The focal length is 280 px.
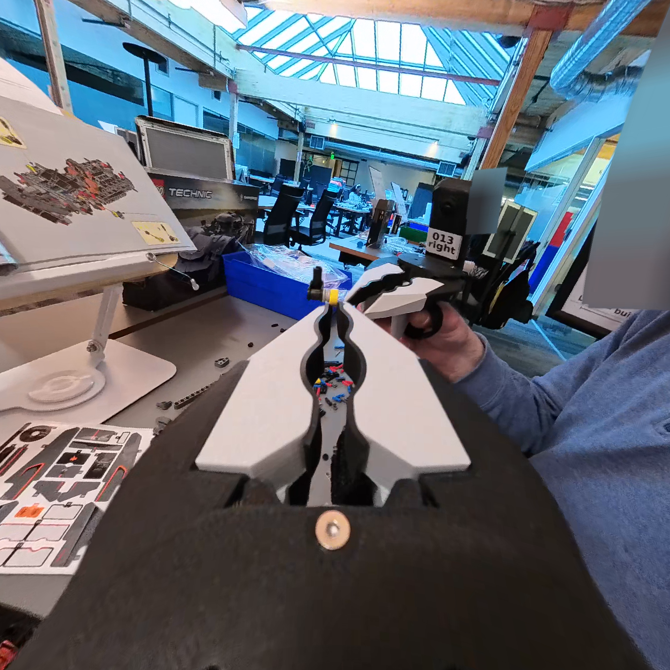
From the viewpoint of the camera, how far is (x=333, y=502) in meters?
0.314

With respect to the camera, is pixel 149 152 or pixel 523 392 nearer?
pixel 523 392

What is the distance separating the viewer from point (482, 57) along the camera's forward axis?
4566mm

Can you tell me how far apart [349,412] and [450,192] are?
0.276 metres

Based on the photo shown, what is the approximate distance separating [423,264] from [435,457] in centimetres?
26.7

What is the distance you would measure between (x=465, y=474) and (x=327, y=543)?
0.033 meters

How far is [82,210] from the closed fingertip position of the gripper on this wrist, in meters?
0.358

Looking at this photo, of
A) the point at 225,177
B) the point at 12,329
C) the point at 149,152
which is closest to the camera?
the point at 12,329

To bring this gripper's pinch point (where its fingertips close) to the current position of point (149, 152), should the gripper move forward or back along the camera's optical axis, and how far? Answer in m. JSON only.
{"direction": "forward", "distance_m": 0.627}

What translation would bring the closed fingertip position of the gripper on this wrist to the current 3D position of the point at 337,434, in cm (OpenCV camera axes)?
(0.4, 15.7, 24.8)

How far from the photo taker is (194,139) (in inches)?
32.84

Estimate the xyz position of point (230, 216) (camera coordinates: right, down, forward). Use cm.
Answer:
(-26.6, -30.0, 71.4)

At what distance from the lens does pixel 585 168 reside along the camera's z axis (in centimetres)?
381.3

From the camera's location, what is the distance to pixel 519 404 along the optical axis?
348mm

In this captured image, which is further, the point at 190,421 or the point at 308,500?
the point at 308,500

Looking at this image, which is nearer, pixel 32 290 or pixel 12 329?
pixel 32 290

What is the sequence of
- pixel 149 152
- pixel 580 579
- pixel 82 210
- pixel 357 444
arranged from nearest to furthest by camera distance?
1. pixel 580 579
2. pixel 357 444
3. pixel 82 210
4. pixel 149 152

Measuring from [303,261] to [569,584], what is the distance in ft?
2.603

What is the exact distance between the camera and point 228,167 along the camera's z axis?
90.9cm

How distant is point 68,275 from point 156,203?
21.0 cm

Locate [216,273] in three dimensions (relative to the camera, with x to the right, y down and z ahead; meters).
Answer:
(-0.309, -0.162, 0.734)

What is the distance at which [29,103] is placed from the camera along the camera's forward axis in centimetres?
32.7

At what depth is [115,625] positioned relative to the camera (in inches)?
1.55

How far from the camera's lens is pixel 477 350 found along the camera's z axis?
335 mm

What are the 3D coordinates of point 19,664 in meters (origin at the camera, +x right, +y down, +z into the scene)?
(-0.044, 0.046, 0.039)

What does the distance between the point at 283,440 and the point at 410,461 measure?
3.0 centimetres

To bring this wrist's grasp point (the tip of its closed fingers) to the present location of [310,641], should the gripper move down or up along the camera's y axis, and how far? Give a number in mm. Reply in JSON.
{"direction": "down", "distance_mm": 57}
